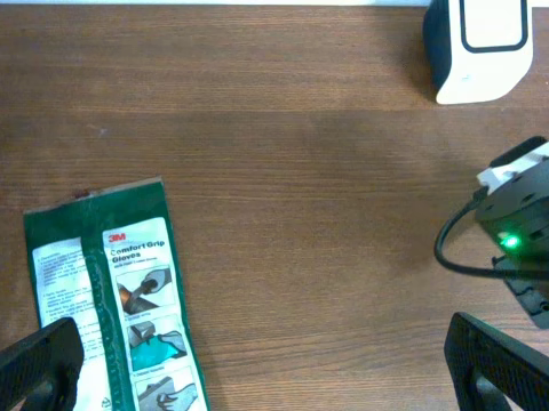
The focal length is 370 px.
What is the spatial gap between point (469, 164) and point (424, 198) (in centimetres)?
6.9

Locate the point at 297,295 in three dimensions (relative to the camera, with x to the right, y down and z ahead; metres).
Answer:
(0.023, 0.089, 0.369)

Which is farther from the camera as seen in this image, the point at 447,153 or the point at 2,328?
the point at 447,153

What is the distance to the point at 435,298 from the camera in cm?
37.8

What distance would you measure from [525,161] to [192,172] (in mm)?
296

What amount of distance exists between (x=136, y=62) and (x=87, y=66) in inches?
2.18

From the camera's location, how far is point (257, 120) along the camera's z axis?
0.42m

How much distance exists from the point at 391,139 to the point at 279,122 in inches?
5.05

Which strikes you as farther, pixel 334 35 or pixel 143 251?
pixel 334 35

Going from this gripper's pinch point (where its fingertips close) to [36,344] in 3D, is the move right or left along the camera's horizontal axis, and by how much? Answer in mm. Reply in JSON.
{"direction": "left", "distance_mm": 47}

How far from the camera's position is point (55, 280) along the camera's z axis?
1.132ft

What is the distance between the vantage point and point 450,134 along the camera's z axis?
430 millimetres

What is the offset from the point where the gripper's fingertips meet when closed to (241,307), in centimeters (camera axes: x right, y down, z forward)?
(-2.9, 6.6, 26.6)

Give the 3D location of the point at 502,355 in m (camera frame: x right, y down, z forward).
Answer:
(0.047, 0.031, 0.076)

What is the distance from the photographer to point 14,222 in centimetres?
36.5

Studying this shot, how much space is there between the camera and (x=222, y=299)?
0.36 meters

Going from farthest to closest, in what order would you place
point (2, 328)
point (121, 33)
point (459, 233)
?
point (121, 33), point (459, 233), point (2, 328)

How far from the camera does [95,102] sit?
40.7cm

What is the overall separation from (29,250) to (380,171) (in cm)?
37.1

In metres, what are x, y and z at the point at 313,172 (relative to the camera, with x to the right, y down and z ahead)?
(0.043, -0.035, 0.404)

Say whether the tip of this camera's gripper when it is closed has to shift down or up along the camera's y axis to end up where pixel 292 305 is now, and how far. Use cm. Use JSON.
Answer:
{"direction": "down", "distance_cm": 6.5}

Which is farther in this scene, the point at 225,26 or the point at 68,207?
the point at 225,26

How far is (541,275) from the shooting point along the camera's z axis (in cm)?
19.2

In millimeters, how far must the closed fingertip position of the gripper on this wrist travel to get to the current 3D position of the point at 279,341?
278

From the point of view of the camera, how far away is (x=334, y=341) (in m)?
0.36

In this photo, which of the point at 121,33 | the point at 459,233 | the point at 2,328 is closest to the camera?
the point at 2,328

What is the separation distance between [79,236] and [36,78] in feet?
0.65
